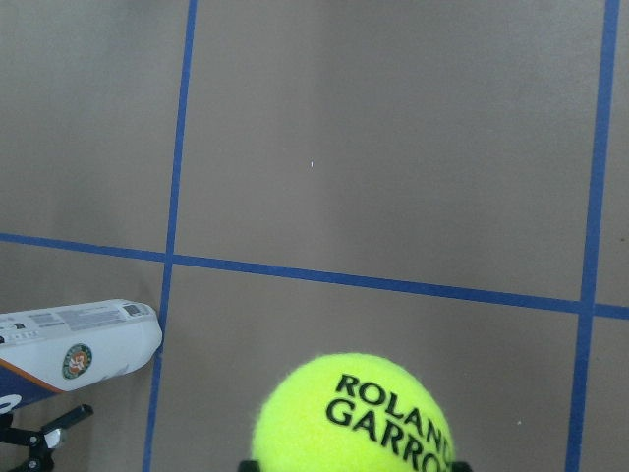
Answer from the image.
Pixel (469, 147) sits 396 millimetres from the camera.
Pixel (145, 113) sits 508 millimetres from the camera.
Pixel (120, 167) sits 515 millimetres from the camera.
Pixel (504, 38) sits 391 millimetres from the camera.
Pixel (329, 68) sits 441 millimetres from the camera.
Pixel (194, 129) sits 487 millimetres from the camera.
